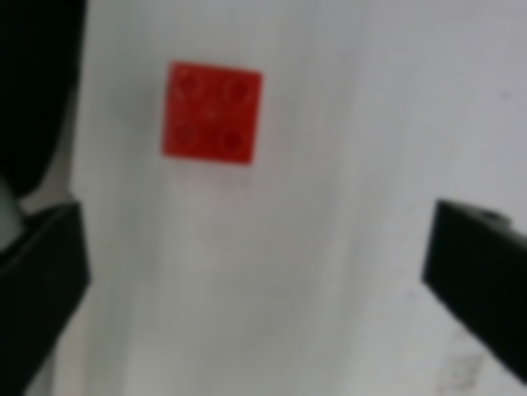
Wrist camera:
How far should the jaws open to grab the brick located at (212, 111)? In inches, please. roughly 1.2 inches
